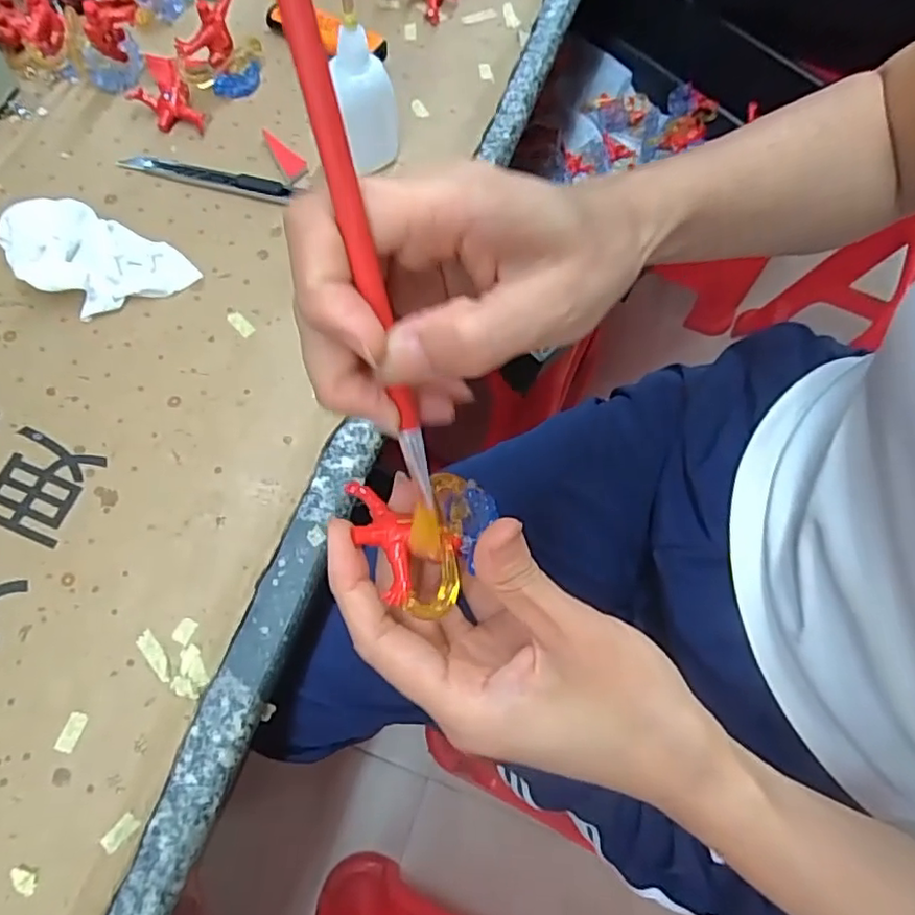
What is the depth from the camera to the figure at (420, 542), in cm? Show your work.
Edges: (352, 527), (487, 527)
Actual size across the line of sight: about 4.9 cm
Size in pixels = 487 - 352 = 135 px
Focal length: about 640 px
Distance from the camera = focal length * actual size / size in pixels = 640 * 4.9 / 135 = 23.2 cm
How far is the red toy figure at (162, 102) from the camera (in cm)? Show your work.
Edges: (144, 60), (205, 118)
Actual size across the line of sight: about 5.1 cm
Size in pixels = sqrt((205 - 144)^2 + (118 - 60)^2) = 84 px
Distance from the camera = focal length * actual size / size in pixels = 640 * 5.1 / 84 = 38.9 cm
